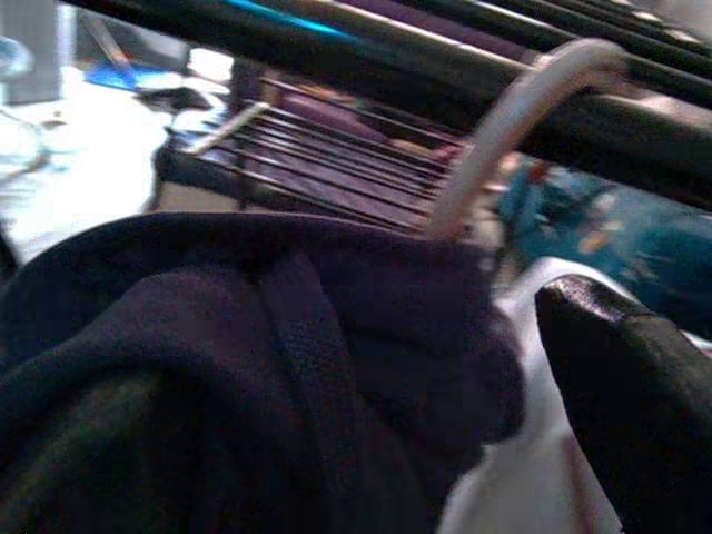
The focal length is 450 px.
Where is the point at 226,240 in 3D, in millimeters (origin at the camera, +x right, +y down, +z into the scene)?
(-24, -4, 81)

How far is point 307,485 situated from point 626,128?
4.18 inches

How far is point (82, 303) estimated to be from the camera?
0.284 feet

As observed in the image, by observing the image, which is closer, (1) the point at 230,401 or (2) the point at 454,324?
(1) the point at 230,401

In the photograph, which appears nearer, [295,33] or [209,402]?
[209,402]

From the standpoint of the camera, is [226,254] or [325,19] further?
[325,19]

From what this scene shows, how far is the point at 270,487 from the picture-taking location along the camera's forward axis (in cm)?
6.6

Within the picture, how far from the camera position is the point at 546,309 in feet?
0.291

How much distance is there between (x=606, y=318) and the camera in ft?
0.244

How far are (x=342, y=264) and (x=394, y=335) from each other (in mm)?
17

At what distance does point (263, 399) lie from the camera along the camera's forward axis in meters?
0.063

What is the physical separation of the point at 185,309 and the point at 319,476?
0.105 feet

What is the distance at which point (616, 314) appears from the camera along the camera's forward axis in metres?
0.074

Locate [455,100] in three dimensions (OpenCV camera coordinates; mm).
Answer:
(24, -39, 110)

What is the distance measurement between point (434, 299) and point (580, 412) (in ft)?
0.110

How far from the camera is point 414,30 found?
11.1 cm

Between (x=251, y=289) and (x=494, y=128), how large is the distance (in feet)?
0.206

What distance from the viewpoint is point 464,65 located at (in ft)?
0.355

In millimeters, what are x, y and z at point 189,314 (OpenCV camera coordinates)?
(-24, 8, 65)

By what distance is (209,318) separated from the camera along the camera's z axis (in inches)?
2.63
